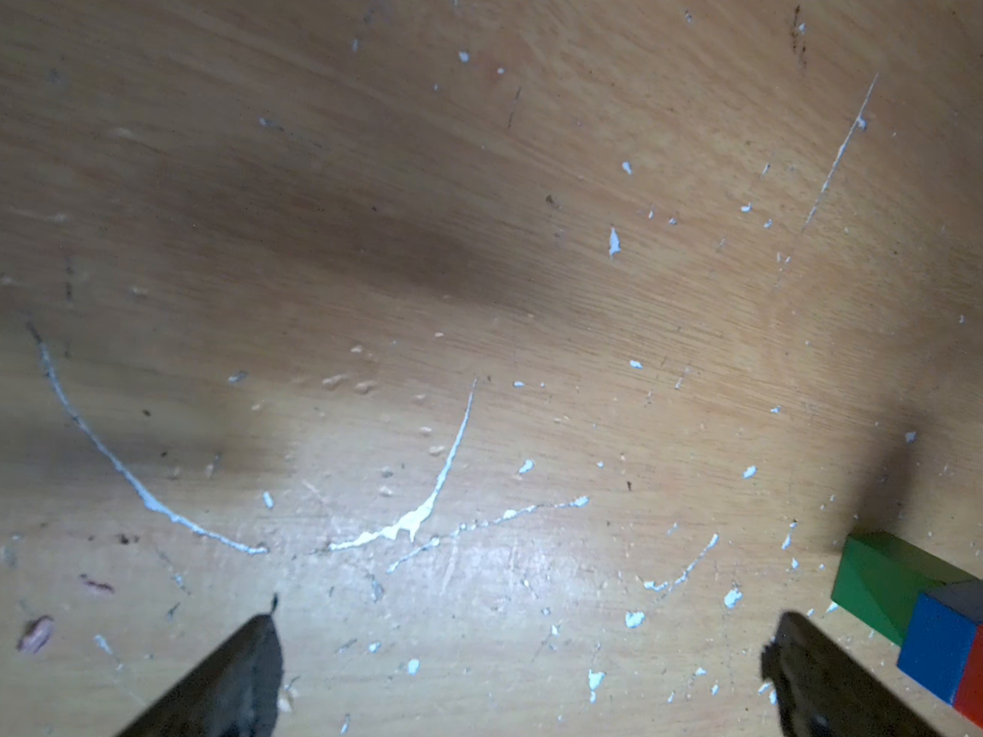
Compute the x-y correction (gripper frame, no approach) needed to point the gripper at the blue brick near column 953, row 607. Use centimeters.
Right: 16.5 centimeters; down: 7.5 centimeters.
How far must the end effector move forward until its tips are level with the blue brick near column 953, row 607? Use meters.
0.064 meters.
